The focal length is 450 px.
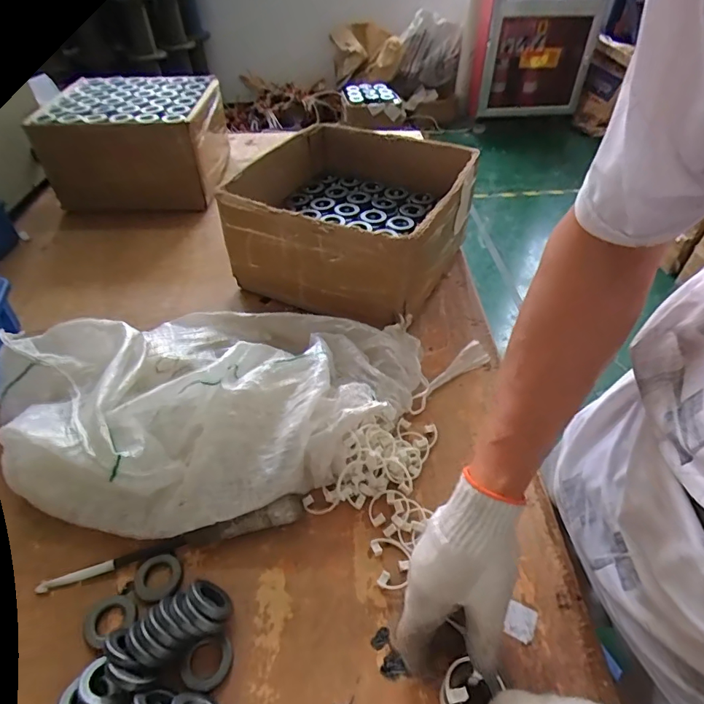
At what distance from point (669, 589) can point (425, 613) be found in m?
0.17

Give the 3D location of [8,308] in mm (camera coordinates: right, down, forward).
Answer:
(-510, -64, 674)

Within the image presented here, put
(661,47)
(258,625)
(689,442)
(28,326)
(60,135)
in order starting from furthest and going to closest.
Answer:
(60,135)
(28,326)
(258,625)
(689,442)
(661,47)

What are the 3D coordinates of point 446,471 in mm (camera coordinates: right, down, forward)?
(110, 139, 530)

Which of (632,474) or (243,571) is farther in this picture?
(243,571)

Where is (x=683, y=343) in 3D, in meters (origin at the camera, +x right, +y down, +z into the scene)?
(0.241, -0.006, 0.330)

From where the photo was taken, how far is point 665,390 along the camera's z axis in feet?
1.07

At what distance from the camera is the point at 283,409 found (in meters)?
0.47

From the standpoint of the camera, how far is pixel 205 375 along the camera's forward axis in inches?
19.01

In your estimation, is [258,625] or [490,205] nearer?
[258,625]

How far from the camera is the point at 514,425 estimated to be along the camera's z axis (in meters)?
0.35

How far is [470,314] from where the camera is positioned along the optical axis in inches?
28.58

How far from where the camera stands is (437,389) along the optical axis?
613 mm

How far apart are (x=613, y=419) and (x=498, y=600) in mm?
202

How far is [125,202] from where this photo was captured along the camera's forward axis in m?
0.98

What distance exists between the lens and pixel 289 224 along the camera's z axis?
0.61 m

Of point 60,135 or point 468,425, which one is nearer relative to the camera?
point 468,425

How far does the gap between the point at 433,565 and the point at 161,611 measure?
0.781 feet

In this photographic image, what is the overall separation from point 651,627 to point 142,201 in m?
1.06

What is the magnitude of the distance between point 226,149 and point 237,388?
1046mm

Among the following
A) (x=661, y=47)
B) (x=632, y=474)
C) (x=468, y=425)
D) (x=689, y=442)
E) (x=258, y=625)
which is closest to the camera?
(x=661, y=47)

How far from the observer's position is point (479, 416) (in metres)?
0.58

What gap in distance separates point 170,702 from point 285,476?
19.3 cm
